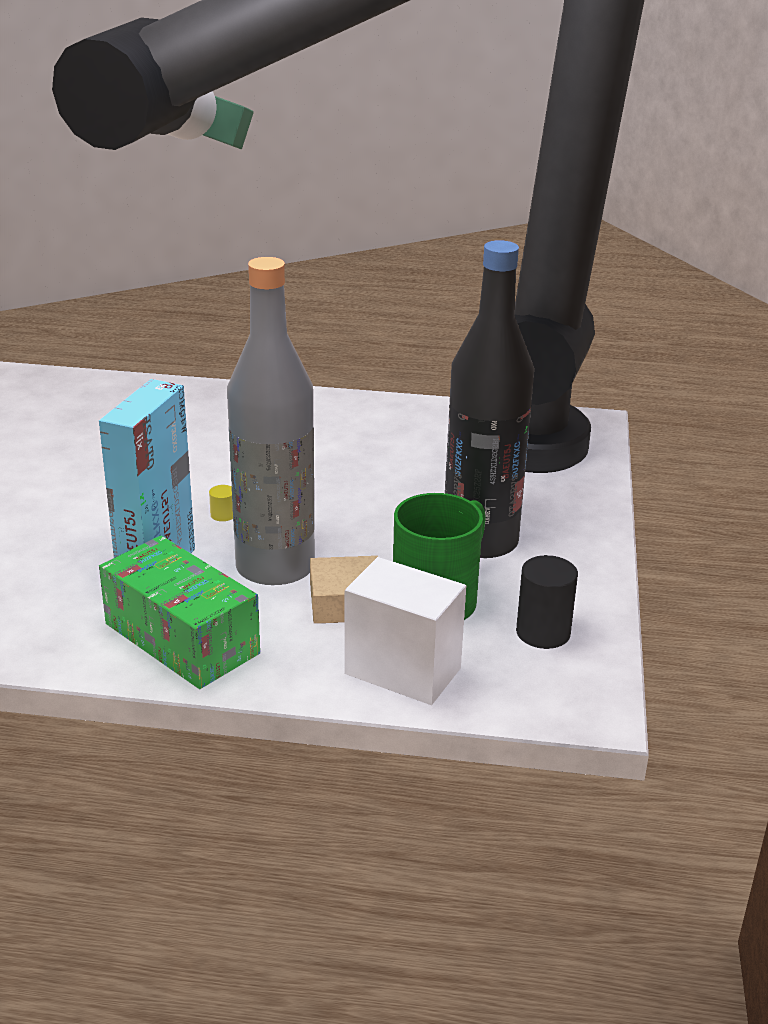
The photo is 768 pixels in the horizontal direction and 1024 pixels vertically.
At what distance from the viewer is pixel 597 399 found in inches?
139.11

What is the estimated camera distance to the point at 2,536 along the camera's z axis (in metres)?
1.249

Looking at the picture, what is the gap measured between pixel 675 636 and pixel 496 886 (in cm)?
78.9

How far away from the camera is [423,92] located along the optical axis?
14.113 feet

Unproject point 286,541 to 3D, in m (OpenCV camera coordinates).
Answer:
(-0.089, 0.027, 1.166)

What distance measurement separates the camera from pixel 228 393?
1.110 metres

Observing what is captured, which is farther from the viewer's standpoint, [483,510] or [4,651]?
[483,510]

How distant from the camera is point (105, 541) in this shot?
1.246 m

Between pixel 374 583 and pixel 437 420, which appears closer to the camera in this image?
pixel 374 583

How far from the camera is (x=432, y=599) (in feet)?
3.358

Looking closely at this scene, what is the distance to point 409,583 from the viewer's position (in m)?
1.042

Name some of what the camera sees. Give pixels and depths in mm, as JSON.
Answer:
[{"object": "bottle", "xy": [492, 406], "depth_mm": 1147}]

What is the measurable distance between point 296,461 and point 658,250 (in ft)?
12.110

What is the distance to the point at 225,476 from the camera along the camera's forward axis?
4.452ft

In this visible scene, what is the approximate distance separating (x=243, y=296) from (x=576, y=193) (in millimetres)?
2974

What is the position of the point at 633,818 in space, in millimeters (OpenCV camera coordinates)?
(427, 524, 2179)

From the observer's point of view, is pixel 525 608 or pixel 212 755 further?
pixel 212 755

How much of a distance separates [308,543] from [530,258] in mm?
373
